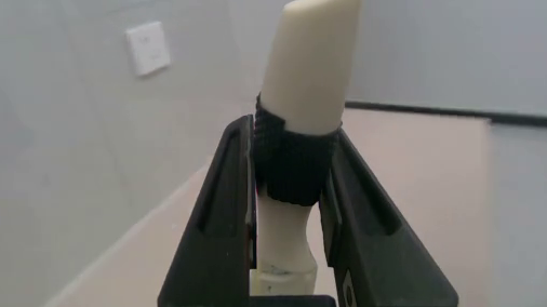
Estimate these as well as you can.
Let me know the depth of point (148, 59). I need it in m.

0.650 meters

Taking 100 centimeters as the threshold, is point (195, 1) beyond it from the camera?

no

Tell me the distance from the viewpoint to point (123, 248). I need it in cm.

66.1 centimeters

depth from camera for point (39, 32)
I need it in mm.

477 millimeters

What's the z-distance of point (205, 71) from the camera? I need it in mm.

799 millimeters

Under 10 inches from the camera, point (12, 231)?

no

